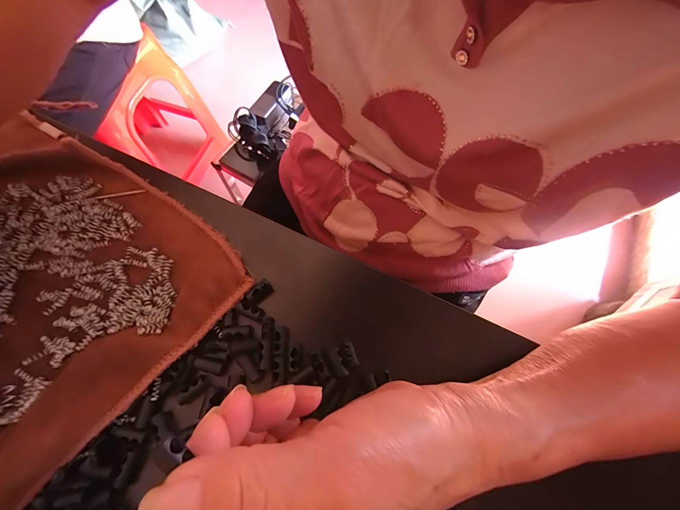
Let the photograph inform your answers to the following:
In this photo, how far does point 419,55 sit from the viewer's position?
0.685 feet

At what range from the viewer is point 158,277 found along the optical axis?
214 millimetres

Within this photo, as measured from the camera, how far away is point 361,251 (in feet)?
1.21

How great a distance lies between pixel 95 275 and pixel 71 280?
16mm

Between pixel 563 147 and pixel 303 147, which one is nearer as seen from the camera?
pixel 563 147

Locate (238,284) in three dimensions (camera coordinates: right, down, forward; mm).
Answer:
(-69, 20, 209)

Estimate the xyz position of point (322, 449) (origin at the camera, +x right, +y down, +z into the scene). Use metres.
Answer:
(-0.006, 0.062, 0.097)

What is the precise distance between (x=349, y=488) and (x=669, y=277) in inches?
49.40

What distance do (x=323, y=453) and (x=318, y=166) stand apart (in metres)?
0.31

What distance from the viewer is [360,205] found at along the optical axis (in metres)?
0.33

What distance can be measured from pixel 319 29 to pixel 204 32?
1.53 meters

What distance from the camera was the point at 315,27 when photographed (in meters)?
0.22

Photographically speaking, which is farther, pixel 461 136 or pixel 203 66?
pixel 203 66

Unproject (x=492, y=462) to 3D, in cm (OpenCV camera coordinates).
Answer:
(5.8, 7.9, 11.7)

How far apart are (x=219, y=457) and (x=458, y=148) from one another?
0.751ft

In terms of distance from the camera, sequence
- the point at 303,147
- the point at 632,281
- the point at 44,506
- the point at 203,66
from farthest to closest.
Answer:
1. the point at 203,66
2. the point at 632,281
3. the point at 303,147
4. the point at 44,506

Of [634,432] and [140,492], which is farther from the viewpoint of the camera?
[140,492]

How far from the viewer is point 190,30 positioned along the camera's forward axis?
1.25 metres

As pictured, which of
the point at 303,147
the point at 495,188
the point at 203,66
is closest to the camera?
the point at 495,188

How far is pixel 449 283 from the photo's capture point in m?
0.35

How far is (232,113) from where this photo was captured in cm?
152.4

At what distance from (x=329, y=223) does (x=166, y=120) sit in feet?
3.82

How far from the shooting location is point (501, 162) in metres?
0.22
